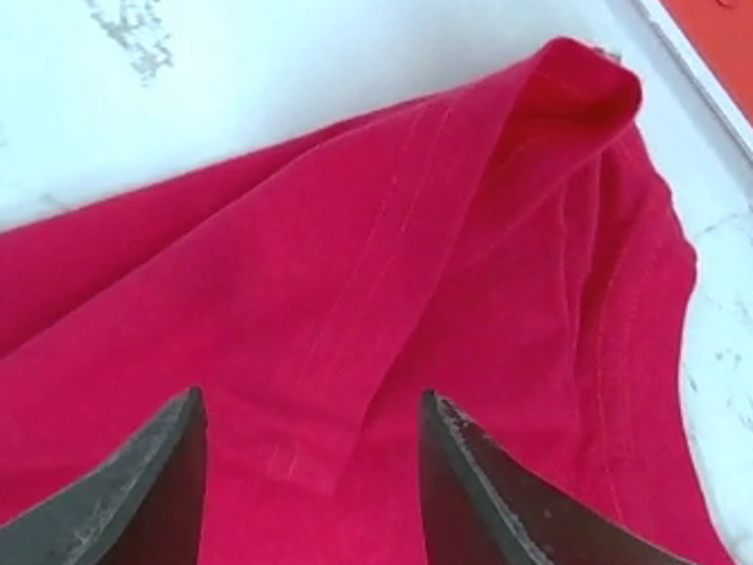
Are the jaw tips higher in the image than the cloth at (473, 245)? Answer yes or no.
No.
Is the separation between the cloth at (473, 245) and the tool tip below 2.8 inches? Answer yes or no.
No.
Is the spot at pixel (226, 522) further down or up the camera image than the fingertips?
Down.
